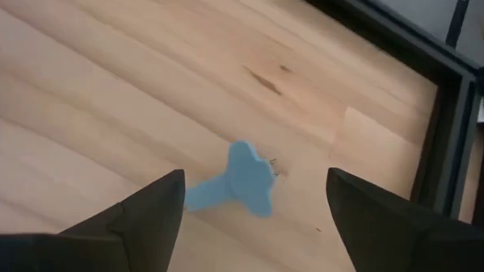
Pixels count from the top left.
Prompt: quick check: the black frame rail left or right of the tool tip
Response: Right

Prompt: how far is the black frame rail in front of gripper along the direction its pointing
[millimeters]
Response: Roughly 112 mm

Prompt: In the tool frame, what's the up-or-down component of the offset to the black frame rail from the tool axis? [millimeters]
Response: Up by 25 mm

